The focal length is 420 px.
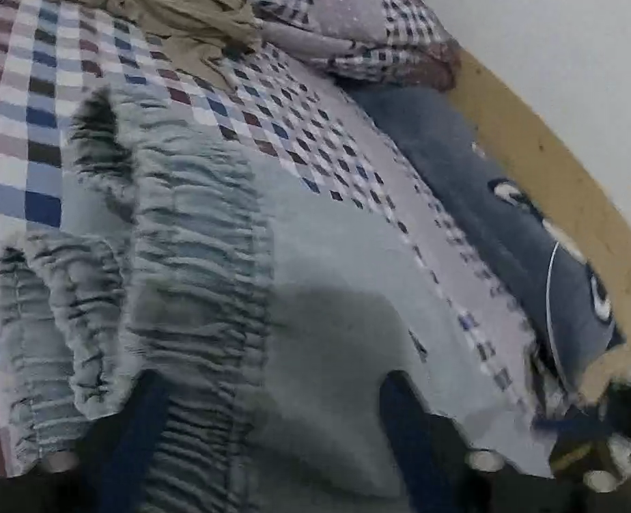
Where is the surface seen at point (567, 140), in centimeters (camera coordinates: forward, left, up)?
(114.1, -81.0, 37.1)

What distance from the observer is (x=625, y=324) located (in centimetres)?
96.6

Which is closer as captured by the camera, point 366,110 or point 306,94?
point 306,94

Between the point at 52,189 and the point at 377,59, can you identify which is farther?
the point at 377,59

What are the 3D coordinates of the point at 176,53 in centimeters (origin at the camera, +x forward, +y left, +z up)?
(47.8, 17.2, 26.4)

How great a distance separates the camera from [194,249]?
12.9 cm

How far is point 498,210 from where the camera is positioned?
3.082 ft

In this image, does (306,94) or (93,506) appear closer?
(93,506)

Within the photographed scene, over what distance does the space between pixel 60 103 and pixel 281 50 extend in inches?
27.56

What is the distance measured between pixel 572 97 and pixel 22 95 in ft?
4.723

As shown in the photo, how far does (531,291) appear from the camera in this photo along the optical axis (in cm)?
83.1

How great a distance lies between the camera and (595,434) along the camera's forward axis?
0.198 metres

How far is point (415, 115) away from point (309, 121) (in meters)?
0.589

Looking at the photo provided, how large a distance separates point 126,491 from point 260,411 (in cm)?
5.6

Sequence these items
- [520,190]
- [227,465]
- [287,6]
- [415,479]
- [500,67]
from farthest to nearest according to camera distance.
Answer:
[500,67]
[520,190]
[287,6]
[227,465]
[415,479]

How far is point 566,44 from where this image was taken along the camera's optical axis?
1.133 m

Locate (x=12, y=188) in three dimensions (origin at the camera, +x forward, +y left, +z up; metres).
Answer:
(0.194, 0.171, 0.041)

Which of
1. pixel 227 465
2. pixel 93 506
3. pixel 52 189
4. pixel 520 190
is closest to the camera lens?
pixel 93 506

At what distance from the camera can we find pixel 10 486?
58 millimetres

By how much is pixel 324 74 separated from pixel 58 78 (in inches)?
34.83

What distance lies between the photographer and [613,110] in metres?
1.041

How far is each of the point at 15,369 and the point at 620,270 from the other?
4.324 ft

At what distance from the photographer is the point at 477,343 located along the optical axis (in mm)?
544
